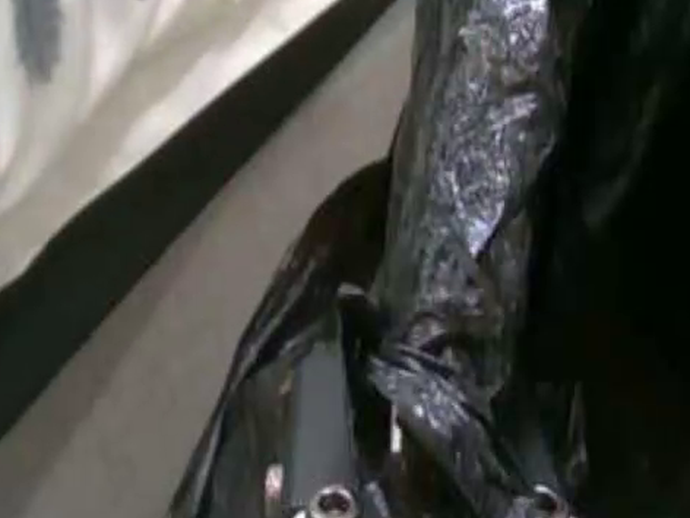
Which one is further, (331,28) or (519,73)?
(331,28)

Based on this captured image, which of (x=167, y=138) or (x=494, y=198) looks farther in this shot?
(x=167, y=138)

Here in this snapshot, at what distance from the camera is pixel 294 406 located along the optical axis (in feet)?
0.389

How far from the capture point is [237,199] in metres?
0.499

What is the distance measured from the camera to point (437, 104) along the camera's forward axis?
0.132 meters

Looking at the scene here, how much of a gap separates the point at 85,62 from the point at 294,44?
228 mm

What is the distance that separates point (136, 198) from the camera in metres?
0.388

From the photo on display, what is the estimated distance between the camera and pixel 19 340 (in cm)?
34.2

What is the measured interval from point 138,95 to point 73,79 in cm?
5.7

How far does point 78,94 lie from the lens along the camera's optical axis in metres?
0.290

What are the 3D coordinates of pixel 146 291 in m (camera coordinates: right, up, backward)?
(-0.127, -0.016, -0.460)

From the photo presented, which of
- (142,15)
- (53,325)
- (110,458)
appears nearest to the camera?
(142,15)

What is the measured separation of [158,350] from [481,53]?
0.389 metres

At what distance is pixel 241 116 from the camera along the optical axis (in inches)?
18.23

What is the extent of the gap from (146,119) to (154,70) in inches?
0.97

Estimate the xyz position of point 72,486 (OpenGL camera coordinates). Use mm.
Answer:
(-178, -112, -459)

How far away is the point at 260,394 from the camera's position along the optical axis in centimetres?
13.4

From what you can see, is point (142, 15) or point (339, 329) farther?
point (142, 15)

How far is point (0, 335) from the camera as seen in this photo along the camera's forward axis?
0.331 m

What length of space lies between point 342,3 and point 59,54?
1.015 ft

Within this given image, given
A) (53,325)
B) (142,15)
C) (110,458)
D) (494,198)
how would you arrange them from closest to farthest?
(494,198)
(142,15)
(53,325)
(110,458)

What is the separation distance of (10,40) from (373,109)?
390mm

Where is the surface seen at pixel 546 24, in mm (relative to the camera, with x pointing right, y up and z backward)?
(36, 31, -132)
